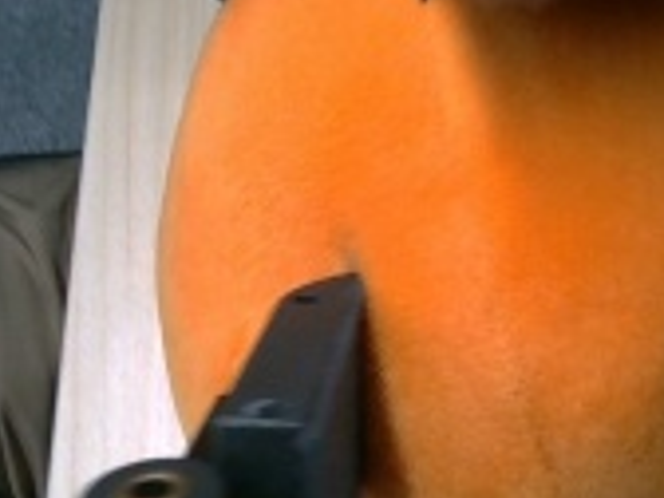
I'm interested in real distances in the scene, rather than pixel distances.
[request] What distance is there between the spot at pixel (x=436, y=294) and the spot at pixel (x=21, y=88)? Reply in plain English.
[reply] Between the spot at pixel (x=436, y=294) and the spot at pixel (x=21, y=88), the distance is 122.0 cm.
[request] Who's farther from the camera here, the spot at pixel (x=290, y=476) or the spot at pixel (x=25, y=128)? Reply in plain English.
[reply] Between the spot at pixel (x=290, y=476) and the spot at pixel (x=25, y=128), the more distant from the lens is the spot at pixel (x=25, y=128).
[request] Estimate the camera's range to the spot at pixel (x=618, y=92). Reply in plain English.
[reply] The camera sees the spot at pixel (x=618, y=92) at a depth of 9.2 cm.
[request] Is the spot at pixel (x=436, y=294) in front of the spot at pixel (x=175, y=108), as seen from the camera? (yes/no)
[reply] yes
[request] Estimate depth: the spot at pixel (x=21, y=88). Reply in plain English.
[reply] The distance from the camera to the spot at pixel (x=21, y=88) comes out to 121.3 cm.
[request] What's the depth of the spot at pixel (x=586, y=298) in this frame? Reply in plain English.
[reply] The depth of the spot at pixel (x=586, y=298) is 8.5 cm.
